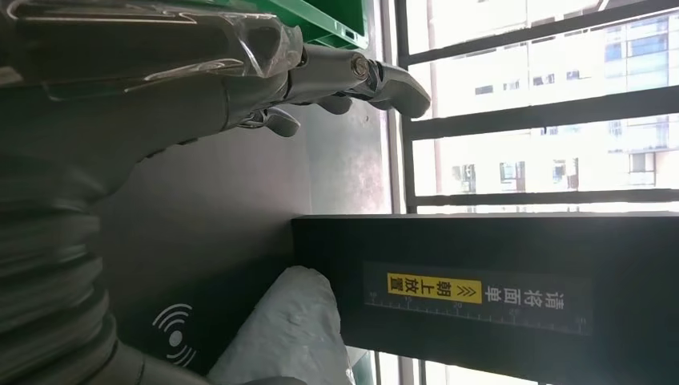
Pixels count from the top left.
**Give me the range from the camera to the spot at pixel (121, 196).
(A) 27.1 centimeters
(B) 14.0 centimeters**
(A)

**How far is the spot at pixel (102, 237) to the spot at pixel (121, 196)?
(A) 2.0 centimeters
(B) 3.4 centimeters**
(B)

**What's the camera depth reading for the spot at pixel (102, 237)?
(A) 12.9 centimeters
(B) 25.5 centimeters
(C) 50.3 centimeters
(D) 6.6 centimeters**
(B)

